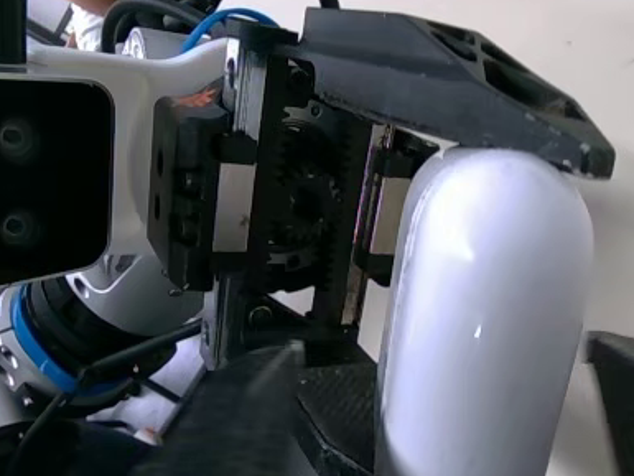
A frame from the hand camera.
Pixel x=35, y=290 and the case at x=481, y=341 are 22.9 centimeters apart.
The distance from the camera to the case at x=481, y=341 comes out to 7.2 centimeters.
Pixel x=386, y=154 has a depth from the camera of 14.5 centimeters.
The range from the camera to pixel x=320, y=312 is 15.1 centimeters.
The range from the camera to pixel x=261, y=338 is 14.6 centimeters.
